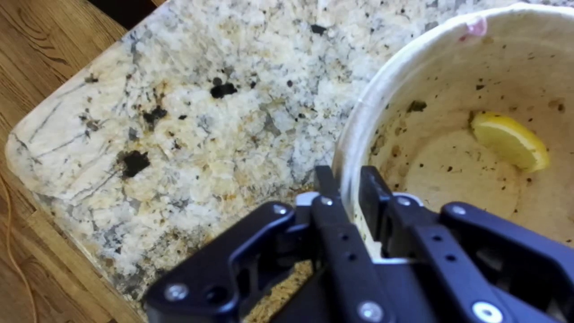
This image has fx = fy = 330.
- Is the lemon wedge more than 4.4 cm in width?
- no
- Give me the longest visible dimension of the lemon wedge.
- It measures roughly 5.5 cm.
